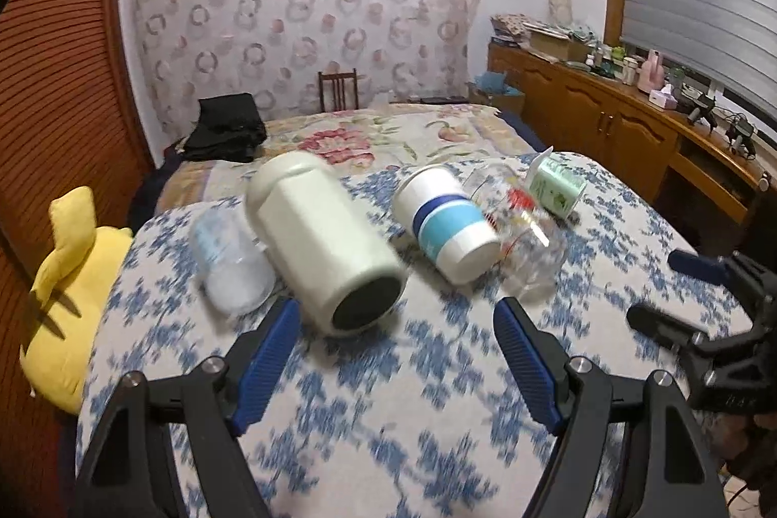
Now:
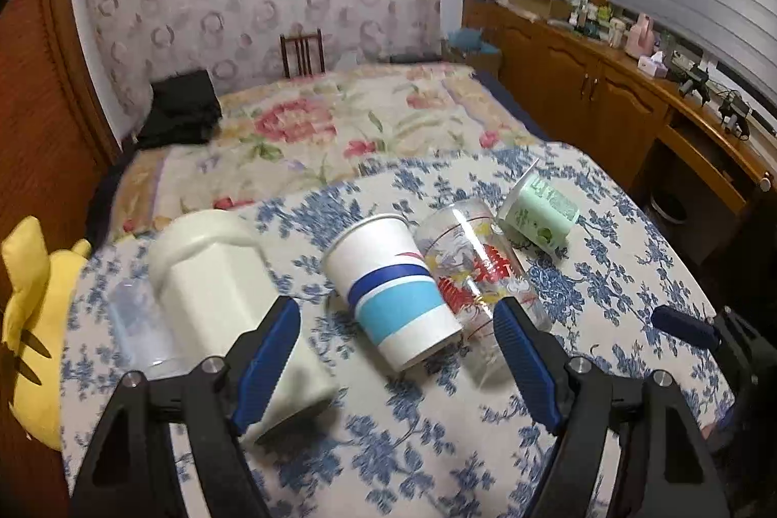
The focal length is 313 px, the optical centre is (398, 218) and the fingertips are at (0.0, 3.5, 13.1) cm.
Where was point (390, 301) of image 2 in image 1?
[446, 217]
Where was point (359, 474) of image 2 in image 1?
[415, 370]
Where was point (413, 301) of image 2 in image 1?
[463, 217]
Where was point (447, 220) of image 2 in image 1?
[484, 174]
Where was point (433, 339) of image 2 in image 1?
[480, 241]
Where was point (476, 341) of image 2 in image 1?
[510, 266]
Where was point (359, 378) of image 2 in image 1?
[416, 292]
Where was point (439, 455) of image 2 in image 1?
[487, 355]
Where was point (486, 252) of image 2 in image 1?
[514, 193]
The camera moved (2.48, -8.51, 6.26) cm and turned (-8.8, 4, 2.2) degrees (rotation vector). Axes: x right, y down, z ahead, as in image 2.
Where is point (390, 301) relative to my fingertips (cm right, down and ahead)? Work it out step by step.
Match in image 1: (446, 217)
Lens distortion: small
Corrected for the turn = (446, 217) rotated by (8.8, -4, -2.2) degrees = (423, 167)
Shift in y = 167 − 301 = -134 px
Pixels from centre = 167 − 218 = -51 px
Depth = (focal length × move down − pixels from centre × move ahead) / shift = (313 × (-8.51) − (-51) × 6.26) / (-134) = (-2663.63 − (-319.26)) / (-134) = -2344.37 / (-134) = 17.5 cm
Right of the camera = (x − centre x) × depth / focal length = (390 − 398) × 17.5 / 313 = -0.4 cm
Down from the camera = (y − centre y) × depth / focal length = (301 − 218) × 17.5 / 313 = 4.6 cm
From the fingertips = (right, down, depth) − fingertips = (-0.4, 4.6, 17.5) − (0.0, 3.5, 13.1) = (-0.4, 1.1, 4.4) cm
Is that point where the fingertips would close? no
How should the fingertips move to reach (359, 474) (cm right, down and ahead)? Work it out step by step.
Match in image 1: (415, 370)
Lens distortion: too large to triangulate
Depth by eye ≈ 14.2 cm
Right of the camera ≈ -2.4 cm
Down from the camera ≈ 15.6 cm
From the fingertips = (right, down, depth) − fingertips = (-2.4, 15.6, 14.2) − (0.0, 3.5, 13.1) = (-2.4, 12.1, 1.1) cm
Is that point where the fingertips would close? no
